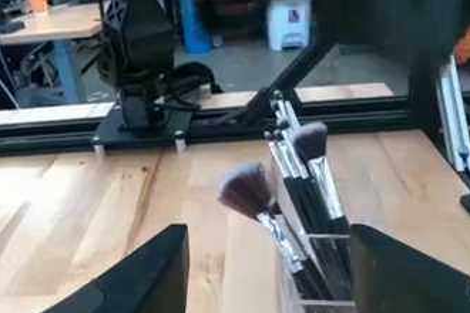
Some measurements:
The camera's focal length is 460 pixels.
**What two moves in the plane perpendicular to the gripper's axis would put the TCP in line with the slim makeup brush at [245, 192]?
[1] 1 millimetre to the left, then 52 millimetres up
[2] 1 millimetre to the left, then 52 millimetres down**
2

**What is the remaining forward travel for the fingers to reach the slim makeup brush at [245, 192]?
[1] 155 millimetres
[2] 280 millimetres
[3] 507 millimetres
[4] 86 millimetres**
1

